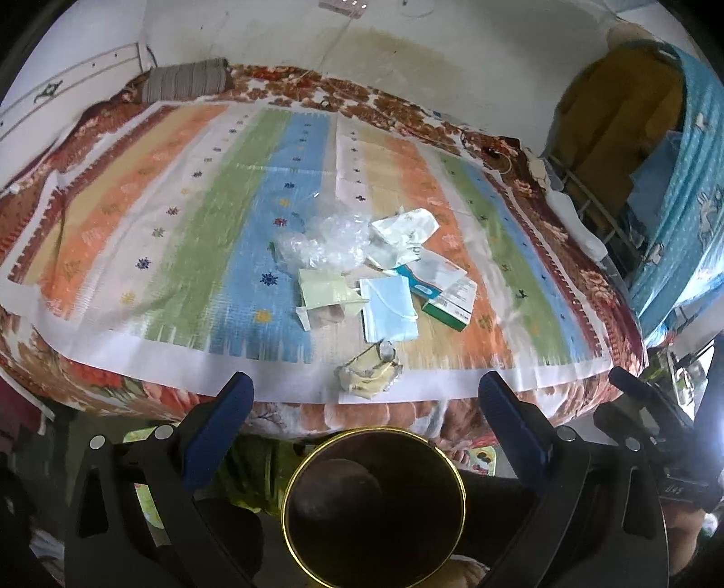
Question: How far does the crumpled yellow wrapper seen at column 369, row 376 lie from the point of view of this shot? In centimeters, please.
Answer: 29 centimeters.

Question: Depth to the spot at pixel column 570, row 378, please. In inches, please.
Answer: 17 inches.

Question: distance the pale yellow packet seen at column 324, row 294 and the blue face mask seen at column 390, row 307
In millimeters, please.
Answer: 105 millimeters.

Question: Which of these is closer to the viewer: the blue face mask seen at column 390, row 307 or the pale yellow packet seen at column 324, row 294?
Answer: The pale yellow packet.

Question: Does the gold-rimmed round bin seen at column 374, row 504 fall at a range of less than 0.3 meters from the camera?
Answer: No.

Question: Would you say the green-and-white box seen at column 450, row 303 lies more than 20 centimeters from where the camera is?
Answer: Yes.

